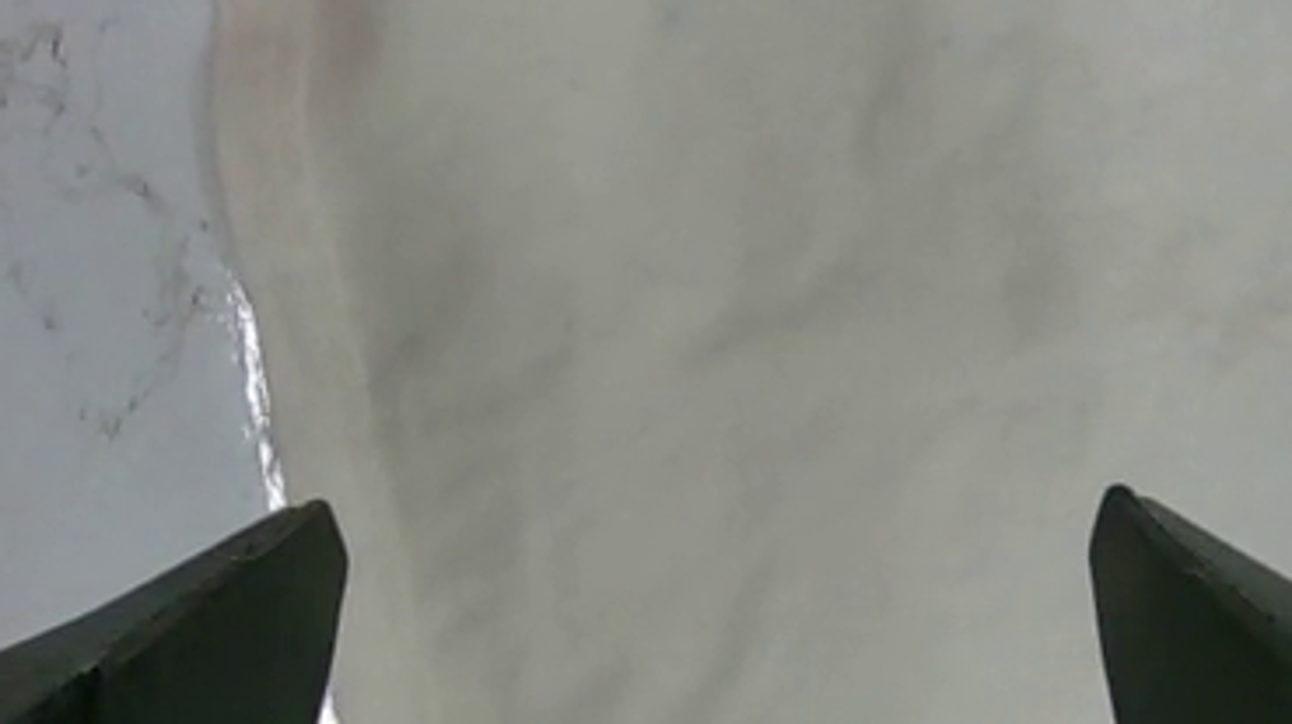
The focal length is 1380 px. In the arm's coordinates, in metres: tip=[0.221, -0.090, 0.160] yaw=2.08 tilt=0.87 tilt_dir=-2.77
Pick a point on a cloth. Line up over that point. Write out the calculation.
Cloth: pixel (901, 36)
Where the gripper would land: (606, 441)
Gap right in the picture ≈ 0.064 m
Gap up in the picture ≈ 0.089 m
Picture right, in the arm's axes = (cos(yaw), sin(yaw)) = (cos(2.08), sin(2.08)) = (-0.487, 0.873)
Picture up, in the arm's axes = (-sin(yaw), cos(yaw)) = (-0.873, -0.487)
Move = gap right × picture right + gap up × picture up = 0.064 × (-0.487, 0.873) + 0.089 × (-0.873, -0.487) = (-0.109, 0.013) m
Target = tip + move = (0.221, -0.090) + (-0.109, 0.013) = (0.112, -0.077) m
Distance to move = √((-0.109)² + 0.013²) = 0.110 m
Lined up before moving (within 0.02 m)? 0.110 ≥ 0.02, so no
